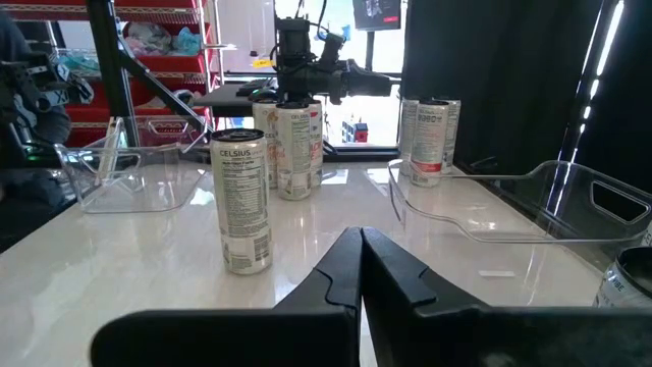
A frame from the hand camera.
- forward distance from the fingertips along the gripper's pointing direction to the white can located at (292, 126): 42.1 centimetres
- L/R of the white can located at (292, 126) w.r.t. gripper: Left
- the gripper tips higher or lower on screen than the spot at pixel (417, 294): Higher
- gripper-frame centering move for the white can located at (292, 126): Left by 7.3 centimetres and down by 4.2 centimetres
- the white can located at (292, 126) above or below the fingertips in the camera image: Above
